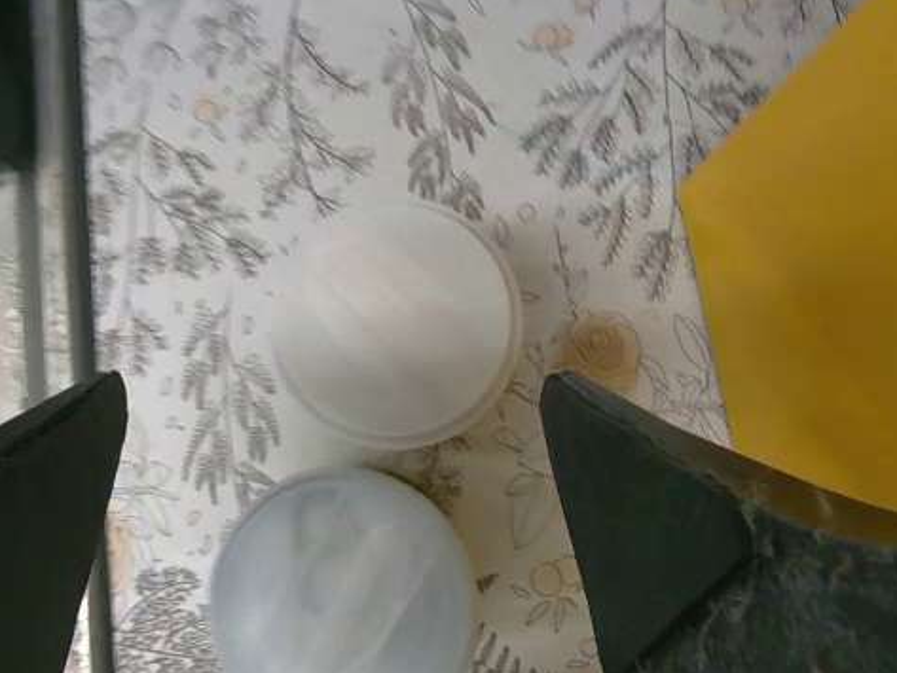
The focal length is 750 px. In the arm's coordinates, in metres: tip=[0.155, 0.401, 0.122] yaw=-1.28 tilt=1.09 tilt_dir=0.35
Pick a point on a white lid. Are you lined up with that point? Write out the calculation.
White lid: pixel (397, 325)
Going straight down, the gripper lands at: (356, 401)
Error right in the picture ≈ 0.010 m
Error up in the picture ≈ 0.020 m
Picture right, in the arm's axes = (cos(yaw), sin(yaw)) = (cos(-1.28), sin(-1.28)) = (0.287, -0.958)
Picture up, in the arm's axes = (-sin(yaw), cos(yaw)) = (0.958, 0.287)
Move = error right × picture right + error up × picture up = 0.010 × (0.287, -0.958) + 0.020 × (0.958, 0.287) = (0.022, -0.004) m
Goal = tip + move = (0.155, 0.401) + (0.022, -0.004) = (0.177, 0.397) m
Length of the move = √(0.022² + (-0.004)²) = 0.022 m
Lined up (within 0.02 m)? 0.022 ≥ 0.02, so no
